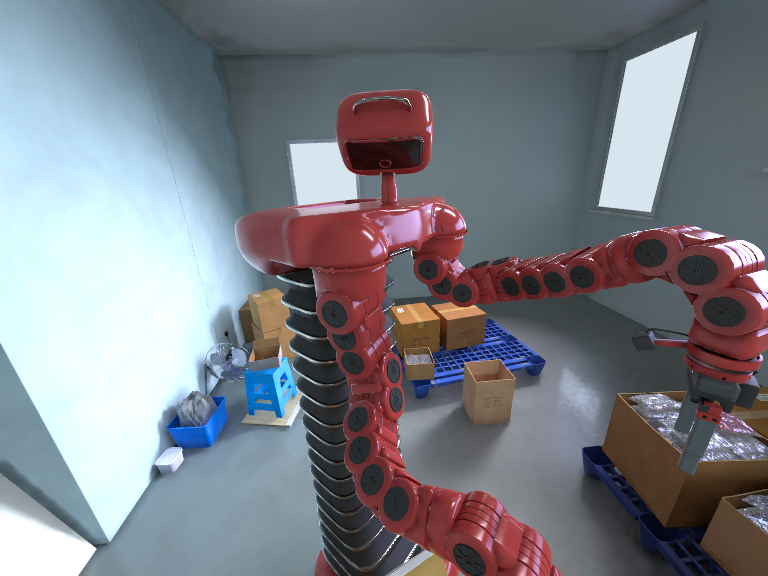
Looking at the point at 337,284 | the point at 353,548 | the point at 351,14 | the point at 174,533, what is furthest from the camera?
the point at 351,14

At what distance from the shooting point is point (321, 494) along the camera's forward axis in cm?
106.4

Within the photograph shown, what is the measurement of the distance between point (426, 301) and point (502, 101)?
2.680 meters

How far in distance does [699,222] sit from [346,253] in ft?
12.307

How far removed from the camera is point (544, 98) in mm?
3711

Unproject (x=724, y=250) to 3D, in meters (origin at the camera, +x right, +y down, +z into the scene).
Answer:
(0.421, -0.046, 0.372)

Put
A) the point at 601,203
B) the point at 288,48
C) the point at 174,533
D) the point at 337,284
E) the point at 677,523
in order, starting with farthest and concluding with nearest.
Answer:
the point at 601,203 > the point at 288,48 > the point at 174,533 > the point at 677,523 > the point at 337,284

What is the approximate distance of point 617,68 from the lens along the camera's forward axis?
11.443ft

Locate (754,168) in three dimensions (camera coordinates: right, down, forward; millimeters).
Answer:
(2897, -934, 2357)

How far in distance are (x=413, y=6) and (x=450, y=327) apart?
2723mm

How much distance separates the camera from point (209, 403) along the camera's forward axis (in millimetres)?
2131

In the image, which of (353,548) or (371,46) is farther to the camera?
(371,46)

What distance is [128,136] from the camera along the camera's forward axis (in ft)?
6.095

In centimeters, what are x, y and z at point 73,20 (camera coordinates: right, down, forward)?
(-158.2, -136.3, 153.6)

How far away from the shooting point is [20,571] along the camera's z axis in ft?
4.080

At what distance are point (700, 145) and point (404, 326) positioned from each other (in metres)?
3.121

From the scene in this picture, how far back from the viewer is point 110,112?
1.731 metres

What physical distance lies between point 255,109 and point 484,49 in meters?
2.705

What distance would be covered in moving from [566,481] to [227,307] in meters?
3.077

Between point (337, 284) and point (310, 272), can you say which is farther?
point (310, 272)

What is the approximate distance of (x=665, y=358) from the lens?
2.794m

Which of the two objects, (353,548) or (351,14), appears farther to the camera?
(351,14)

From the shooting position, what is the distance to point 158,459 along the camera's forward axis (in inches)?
74.36
